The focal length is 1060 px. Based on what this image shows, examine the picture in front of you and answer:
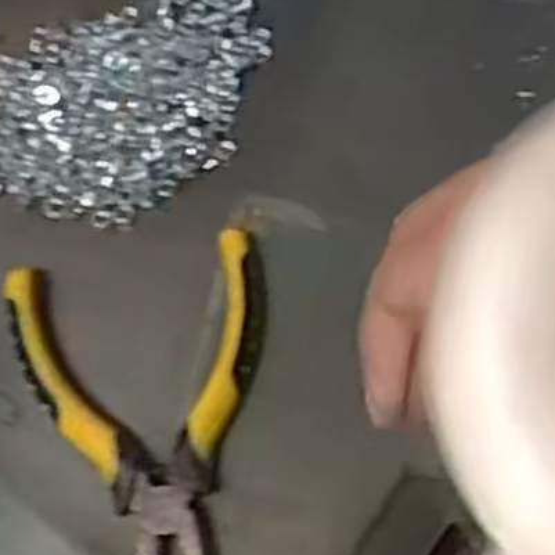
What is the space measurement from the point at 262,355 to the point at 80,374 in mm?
69

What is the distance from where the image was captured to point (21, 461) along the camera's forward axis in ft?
1.268

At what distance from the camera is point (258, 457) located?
39.2 centimetres

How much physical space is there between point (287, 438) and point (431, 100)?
0.475 feet

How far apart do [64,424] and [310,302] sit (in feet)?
0.331

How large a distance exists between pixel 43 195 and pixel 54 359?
6.9 centimetres

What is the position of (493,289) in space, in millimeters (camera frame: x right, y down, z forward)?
(28, 1, 140)

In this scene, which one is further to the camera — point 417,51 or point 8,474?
point 417,51

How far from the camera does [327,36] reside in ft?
1.444

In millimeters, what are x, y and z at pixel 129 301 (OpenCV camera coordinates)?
(-58, 9, 412)

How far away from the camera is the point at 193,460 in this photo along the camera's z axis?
37.9 centimetres

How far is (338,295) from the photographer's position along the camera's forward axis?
15.92 inches

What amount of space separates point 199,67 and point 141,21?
1.33 inches

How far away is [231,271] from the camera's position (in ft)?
1.300

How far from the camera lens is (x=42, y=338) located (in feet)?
1.277

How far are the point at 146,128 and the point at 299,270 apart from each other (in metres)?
0.083

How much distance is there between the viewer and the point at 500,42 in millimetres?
438

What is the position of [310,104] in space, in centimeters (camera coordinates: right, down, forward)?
(1.4, -7.1, 43.0)

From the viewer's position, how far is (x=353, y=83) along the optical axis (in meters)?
0.431

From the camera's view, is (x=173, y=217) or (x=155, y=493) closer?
(x=155, y=493)
